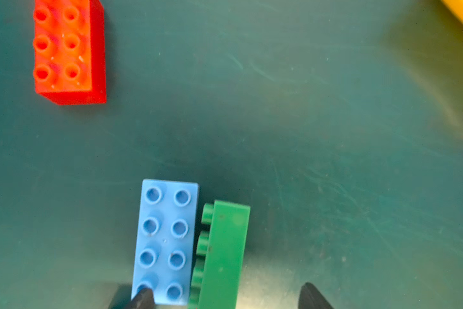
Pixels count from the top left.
If a wipe transition reveals the image starting from the left edge, is the gripper revealed after or before the red lego at x=67, y=41? Format: JSON

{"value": "after"}

Does nudging the red lego at x=67, y=41 toward the right edge of the picture mean closing in on the light blue lego at x=164, y=240 sideways? Format: JSON

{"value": "yes"}

If you index the photo as a matrix with rows counted from the top, does the red lego at x=67, y=41 sit in a later row than the green lego at x=221, y=267? Format: JSON

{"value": "no"}

After a quarter turn clockwise of the image, which of the light blue lego at x=164, y=240 or the red lego at x=67, y=41 lies closer to the left edge? Format: JSON

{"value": "the light blue lego"}

